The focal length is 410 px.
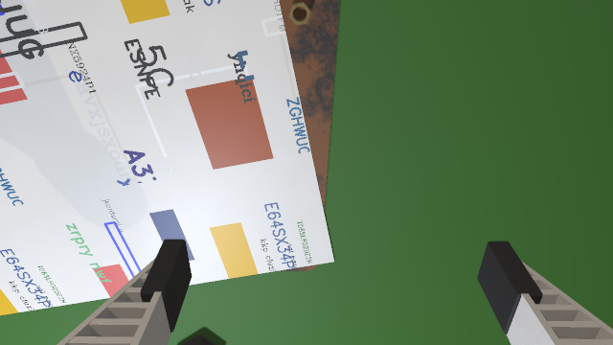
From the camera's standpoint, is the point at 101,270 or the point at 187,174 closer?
the point at 187,174

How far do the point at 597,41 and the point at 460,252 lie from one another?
149 millimetres

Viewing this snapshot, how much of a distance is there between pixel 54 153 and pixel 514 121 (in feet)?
0.88

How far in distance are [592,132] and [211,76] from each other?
0.725 ft

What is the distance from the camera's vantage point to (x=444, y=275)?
294mm

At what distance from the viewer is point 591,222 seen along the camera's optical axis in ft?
0.90

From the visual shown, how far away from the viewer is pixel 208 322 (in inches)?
12.34

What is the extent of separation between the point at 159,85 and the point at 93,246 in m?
0.13

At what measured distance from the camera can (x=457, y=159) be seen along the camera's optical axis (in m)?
0.25

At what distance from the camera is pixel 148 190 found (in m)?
0.25

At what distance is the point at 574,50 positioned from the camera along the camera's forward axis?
21.7 centimetres

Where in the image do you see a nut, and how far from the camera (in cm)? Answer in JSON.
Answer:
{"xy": [296, 20], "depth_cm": 20.1}

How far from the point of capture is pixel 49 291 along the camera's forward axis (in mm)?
293

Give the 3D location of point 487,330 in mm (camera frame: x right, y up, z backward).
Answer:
(142, -124, -324)

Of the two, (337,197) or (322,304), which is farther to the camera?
(322,304)

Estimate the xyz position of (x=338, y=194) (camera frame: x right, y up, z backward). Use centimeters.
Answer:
(2.0, -1.4, -25.8)

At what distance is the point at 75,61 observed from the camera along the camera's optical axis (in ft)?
0.70

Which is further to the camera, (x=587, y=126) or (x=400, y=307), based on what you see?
(x=400, y=307)
